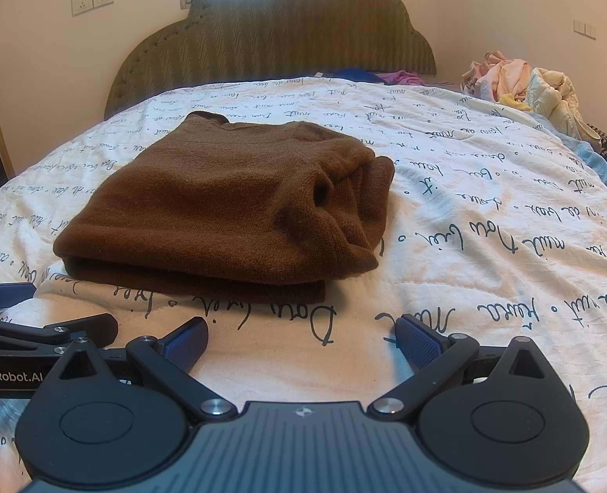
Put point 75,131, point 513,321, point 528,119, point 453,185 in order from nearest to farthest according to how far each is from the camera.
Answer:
point 513,321 < point 453,185 < point 528,119 < point 75,131

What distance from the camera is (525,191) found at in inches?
9.33

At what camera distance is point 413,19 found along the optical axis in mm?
1531

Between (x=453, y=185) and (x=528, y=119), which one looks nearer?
(x=453, y=185)

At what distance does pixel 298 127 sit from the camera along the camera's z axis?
0.29m

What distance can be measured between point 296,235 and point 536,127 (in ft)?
1.83

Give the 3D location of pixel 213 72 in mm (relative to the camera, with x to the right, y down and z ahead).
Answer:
(-376, -728, 1029)

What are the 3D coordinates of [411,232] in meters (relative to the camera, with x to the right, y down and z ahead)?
(0.075, -0.010, 0.195)

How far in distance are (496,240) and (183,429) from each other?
203mm

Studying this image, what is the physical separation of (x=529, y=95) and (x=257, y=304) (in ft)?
3.11

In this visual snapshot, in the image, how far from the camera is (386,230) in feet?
0.66

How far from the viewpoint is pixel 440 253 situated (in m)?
0.18

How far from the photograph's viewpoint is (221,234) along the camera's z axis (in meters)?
0.16

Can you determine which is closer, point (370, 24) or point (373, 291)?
point (373, 291)

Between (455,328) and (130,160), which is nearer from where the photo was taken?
(455,328)

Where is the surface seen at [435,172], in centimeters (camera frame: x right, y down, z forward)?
(13.7, -7.8, 27.6)

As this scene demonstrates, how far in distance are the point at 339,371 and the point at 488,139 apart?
0.39 m

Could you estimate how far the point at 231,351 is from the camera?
5.25 inches

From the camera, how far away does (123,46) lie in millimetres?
763

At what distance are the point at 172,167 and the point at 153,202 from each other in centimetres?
4.2

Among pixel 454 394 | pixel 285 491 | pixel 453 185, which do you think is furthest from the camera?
pixel 453 185

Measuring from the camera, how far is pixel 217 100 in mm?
549

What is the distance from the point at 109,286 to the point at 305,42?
1462 mm
